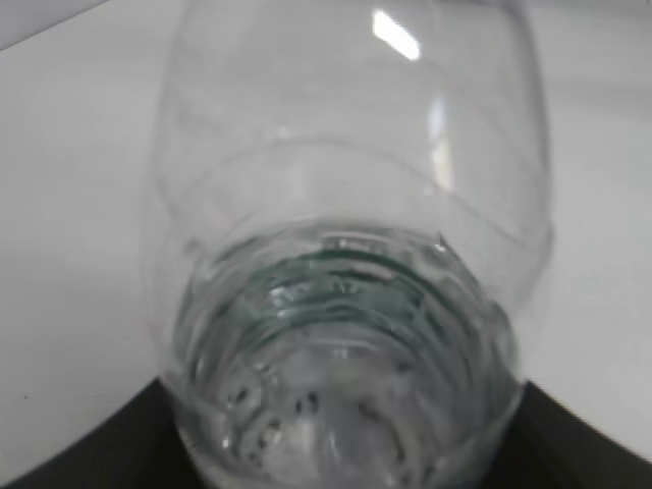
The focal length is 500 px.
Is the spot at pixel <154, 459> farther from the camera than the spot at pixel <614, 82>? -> No
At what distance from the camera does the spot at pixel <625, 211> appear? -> ~229 mm
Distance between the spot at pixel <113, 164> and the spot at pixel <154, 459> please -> ~206 mm
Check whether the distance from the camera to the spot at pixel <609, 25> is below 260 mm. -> No
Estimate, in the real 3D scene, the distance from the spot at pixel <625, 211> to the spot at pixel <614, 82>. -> ~145 mm
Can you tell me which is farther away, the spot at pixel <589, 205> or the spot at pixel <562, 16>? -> The spot at pixel <562, 16>
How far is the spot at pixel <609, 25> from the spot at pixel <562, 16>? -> ~38 mm
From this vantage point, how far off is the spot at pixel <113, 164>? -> ~254 mm
